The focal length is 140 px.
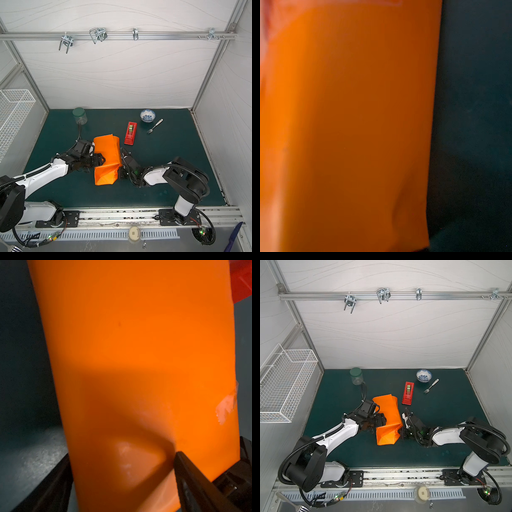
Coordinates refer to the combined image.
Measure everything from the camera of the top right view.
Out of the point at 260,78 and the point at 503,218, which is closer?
the point at 260,78

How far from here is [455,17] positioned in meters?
0.088

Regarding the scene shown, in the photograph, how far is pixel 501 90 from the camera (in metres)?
0.075

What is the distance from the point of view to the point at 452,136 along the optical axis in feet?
0.273

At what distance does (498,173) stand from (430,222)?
4.3 centimetres

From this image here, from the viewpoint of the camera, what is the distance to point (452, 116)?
0.276 ft

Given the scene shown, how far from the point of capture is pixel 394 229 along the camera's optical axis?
5.7 centimetres

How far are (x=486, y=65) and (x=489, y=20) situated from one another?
0.080ft

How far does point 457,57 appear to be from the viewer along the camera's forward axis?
86mm

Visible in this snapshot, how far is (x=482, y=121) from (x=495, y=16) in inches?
2.13

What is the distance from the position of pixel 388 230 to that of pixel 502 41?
0.342ft

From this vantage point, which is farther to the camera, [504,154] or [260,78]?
[504,154]

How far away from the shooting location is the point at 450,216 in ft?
0.263

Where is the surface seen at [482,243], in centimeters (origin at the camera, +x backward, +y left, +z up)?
(-7.3, -4.6, -5.3)

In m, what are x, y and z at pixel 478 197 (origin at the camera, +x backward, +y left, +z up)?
(-0.076, -0.046, -0.033)

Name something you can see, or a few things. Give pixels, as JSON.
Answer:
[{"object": "paper", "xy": [332, 130]}]

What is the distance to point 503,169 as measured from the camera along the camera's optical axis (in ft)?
0.238
